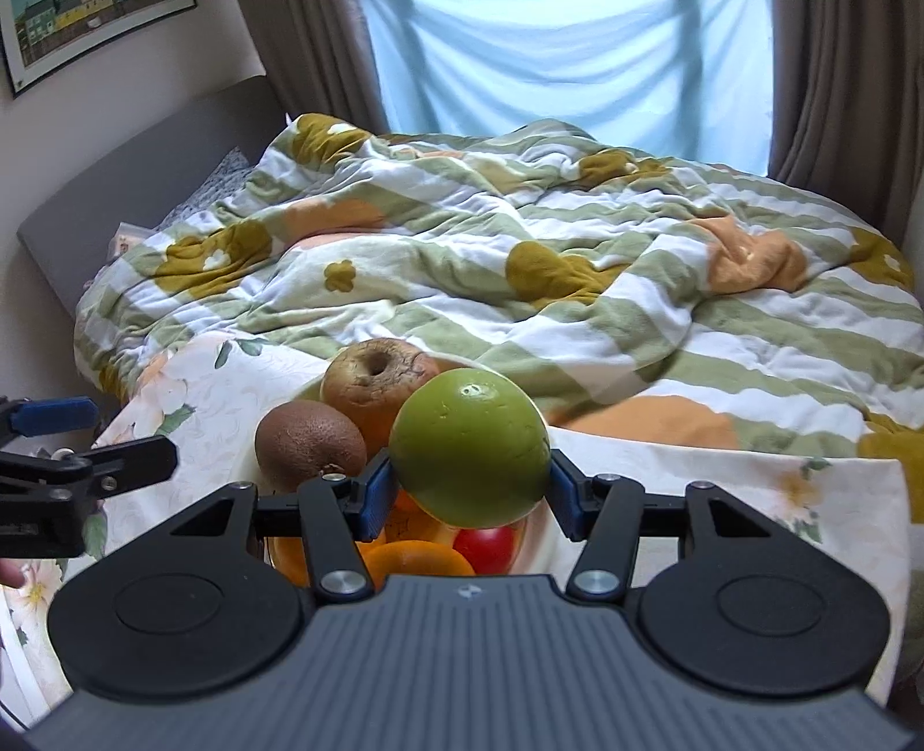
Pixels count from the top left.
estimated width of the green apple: 1.8 in.
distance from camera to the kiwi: 7.0 in.
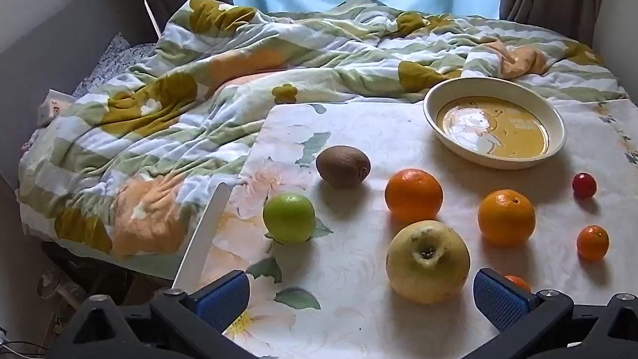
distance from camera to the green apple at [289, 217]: 12.6 in.
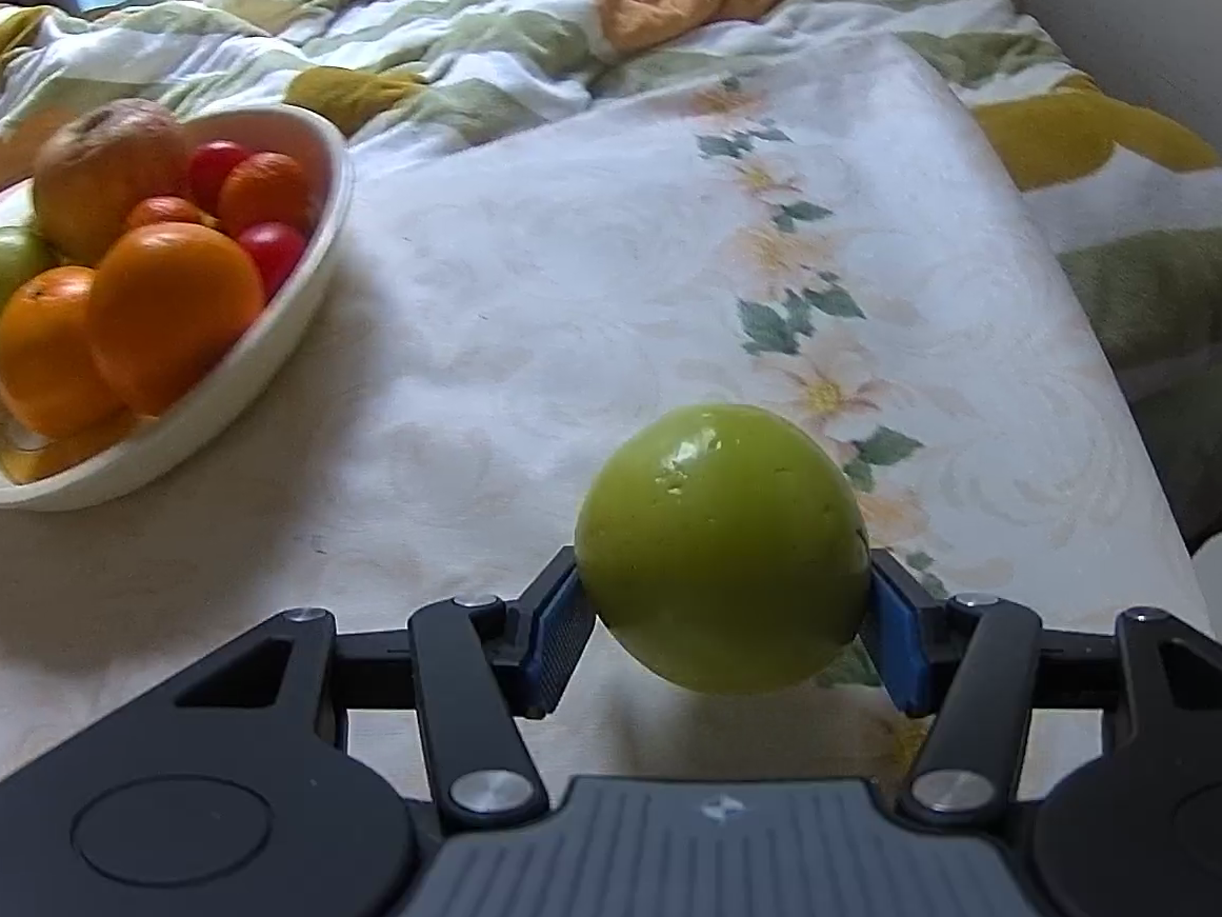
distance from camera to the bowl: 8.1 in.
